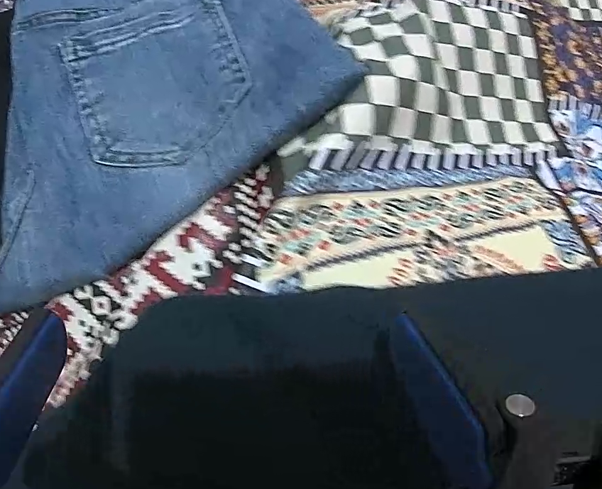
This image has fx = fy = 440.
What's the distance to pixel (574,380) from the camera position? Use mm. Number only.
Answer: 124
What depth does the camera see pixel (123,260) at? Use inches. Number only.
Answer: 8.5
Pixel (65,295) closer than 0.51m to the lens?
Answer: Yes
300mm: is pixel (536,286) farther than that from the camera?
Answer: No
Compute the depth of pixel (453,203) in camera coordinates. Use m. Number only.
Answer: 0.202
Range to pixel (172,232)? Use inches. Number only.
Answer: 8.4
